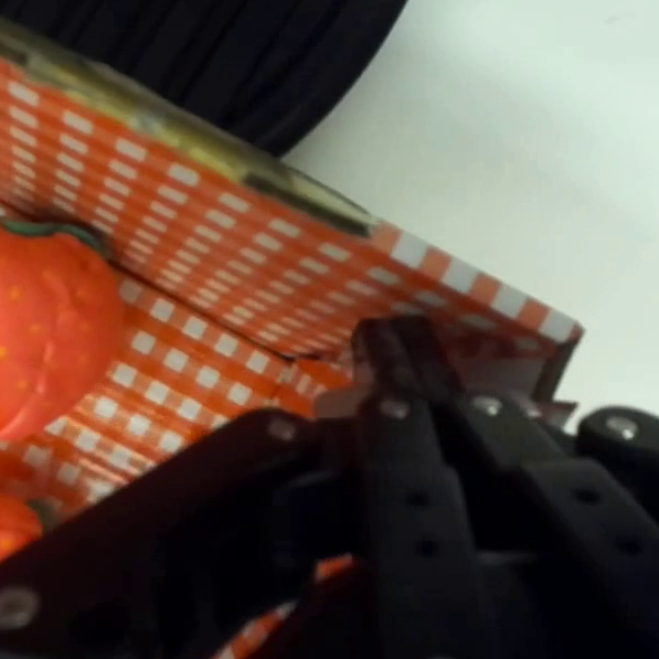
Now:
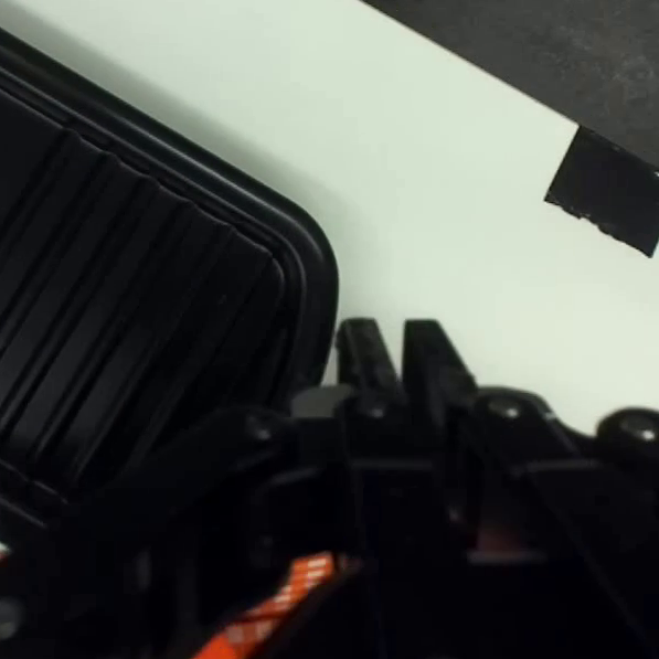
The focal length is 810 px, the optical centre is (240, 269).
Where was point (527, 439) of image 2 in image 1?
on the gripper
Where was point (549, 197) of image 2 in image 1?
out of view
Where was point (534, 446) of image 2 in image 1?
on the gripper
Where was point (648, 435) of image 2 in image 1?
on the gripper
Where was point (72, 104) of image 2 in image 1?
out of view
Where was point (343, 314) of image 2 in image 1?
out of view
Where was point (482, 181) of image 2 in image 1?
out of view
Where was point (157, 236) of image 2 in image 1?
out of view
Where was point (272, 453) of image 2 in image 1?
on the gripper
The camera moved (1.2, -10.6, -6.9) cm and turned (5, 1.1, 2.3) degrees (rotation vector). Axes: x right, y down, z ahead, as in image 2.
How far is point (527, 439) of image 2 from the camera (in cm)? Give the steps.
In image 1: it moves with the camera, so can't triangulate
Depth by eye ≈ 11.8 cm
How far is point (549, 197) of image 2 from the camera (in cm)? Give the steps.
In image 1: out of view, so can't triangulate
Depth by eye ≈ 32.6 cm
